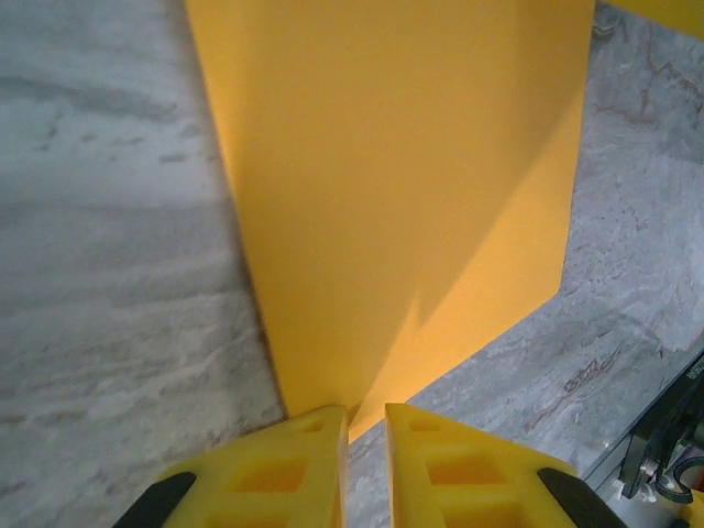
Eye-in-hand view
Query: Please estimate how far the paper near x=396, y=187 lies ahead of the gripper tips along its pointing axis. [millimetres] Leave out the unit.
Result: 12
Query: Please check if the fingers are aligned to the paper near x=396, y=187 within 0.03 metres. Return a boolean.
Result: false
